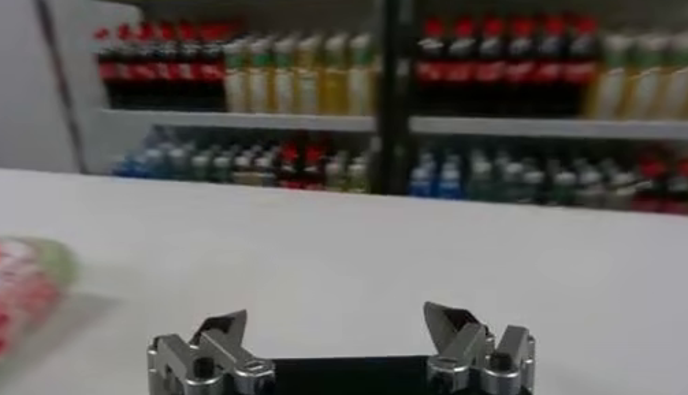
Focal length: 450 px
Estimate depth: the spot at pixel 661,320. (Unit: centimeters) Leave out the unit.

36

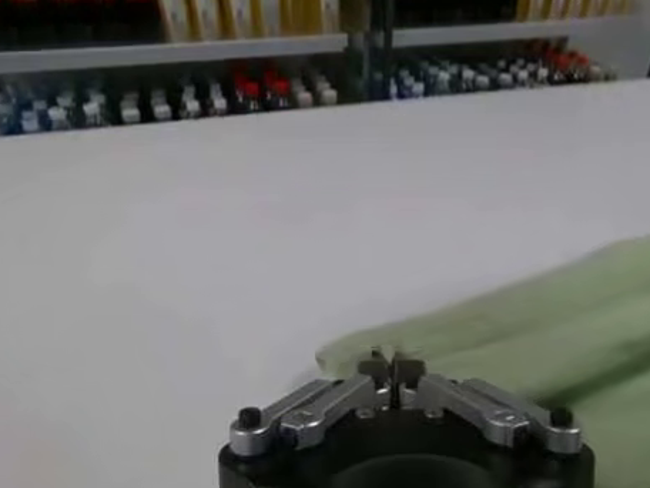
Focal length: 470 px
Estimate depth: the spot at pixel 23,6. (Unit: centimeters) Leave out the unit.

102

